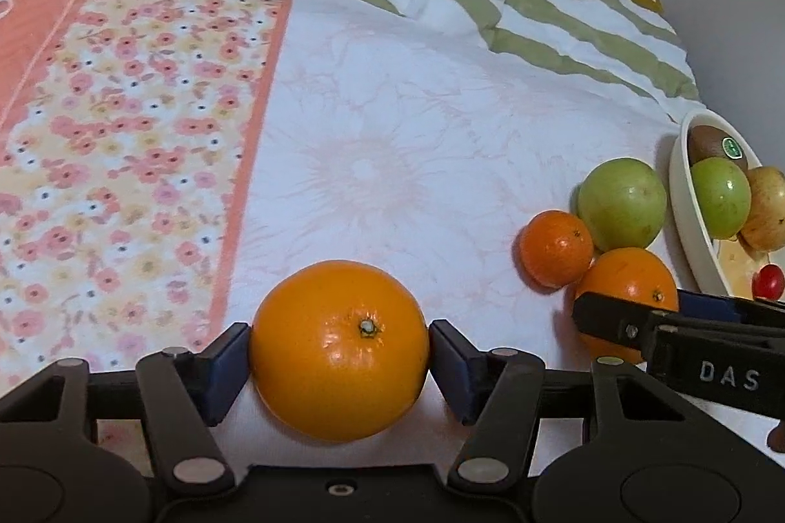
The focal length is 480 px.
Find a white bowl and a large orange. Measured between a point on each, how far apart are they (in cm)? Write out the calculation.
White bowl: pixel (702, 249), depth ≈ 23.8 cm
Large orange: pixel (339, 333), depth ≈ 12.9 cm
Difference across the image ≈ 22.4 cm
Depth difference = 23.8 − 12.9 = 10.9 cm
Total distance = √(difference across the image² + depth difference²) = √(22.4² + 10.9²) = 24.9 cm
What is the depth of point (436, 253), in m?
0.211
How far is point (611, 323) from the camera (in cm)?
16.7
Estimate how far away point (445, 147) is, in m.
0.237
